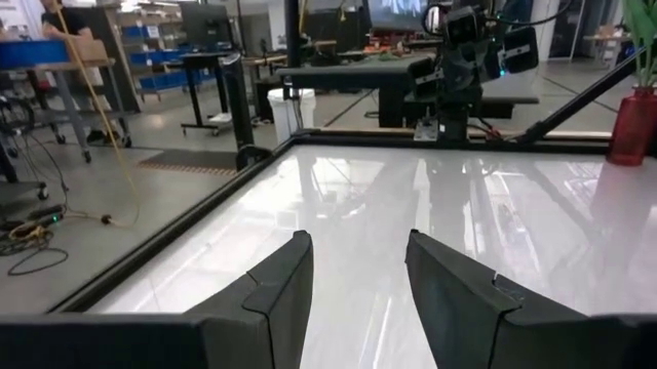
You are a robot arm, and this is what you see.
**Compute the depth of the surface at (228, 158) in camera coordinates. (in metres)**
About 3.39 m.

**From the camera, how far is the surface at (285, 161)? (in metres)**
About 0.70 m.

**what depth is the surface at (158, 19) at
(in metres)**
About 5.11 m.

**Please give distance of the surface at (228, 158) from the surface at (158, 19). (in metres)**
About 3.31 m.

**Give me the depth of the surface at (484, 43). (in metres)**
About 0.48 m.

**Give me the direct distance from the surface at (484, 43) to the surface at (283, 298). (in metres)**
About 0.53 m.

